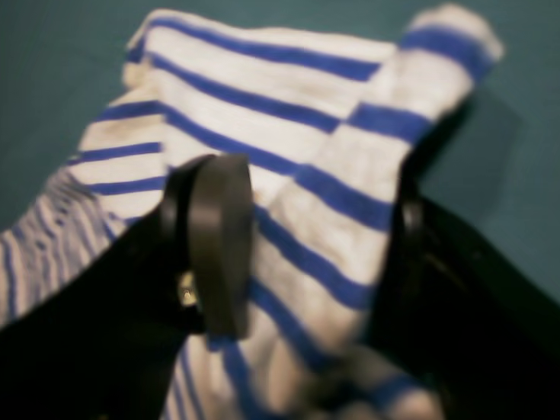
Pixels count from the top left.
Q: ok so the spot at <515, 312> and the spot at <159, 240>, which one is further away from the camera in this shot
A: spot at <159, 240>
Q: please estimate depth for the spot at <205, 129>
(Unit: centimeters) Digits only.
A: 15.7
Q: I want to know how far the spot at <202, 206> is from the camera. (Unit: centimeters) Digits only.
A: 8.7
Q: Estimate depth: the spot at <494, 262>. (Unit: centimeters) Digits only.
A: 7.1
